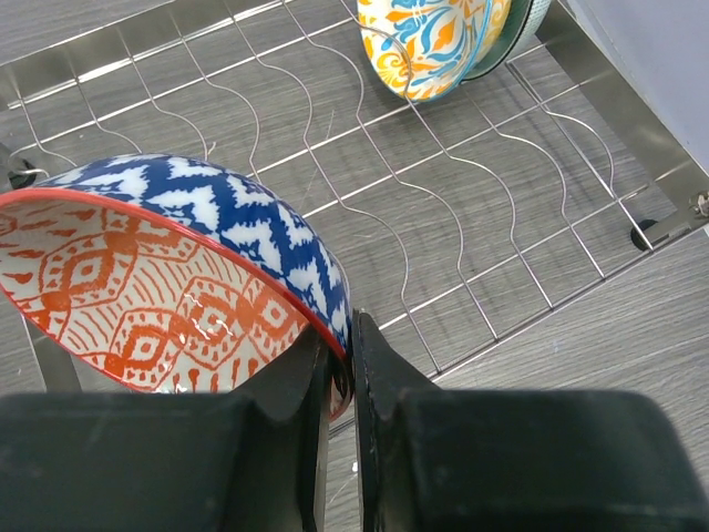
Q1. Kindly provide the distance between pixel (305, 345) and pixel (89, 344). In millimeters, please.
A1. That's roughly 107 millimetres.

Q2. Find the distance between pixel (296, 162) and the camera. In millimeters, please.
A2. About 335 millimetres.

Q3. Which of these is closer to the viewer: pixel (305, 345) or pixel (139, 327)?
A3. Pixel (305, 345), I think.

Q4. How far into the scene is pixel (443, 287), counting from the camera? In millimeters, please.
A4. Pixel (443, 287) sits about 305 millimetres away.

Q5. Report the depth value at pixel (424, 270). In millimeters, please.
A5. That's 309 millimetres.

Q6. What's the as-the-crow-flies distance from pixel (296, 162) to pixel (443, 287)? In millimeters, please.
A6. The distance is about 146 millimetres.

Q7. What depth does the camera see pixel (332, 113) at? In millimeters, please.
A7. Approximately 349 millimetres.

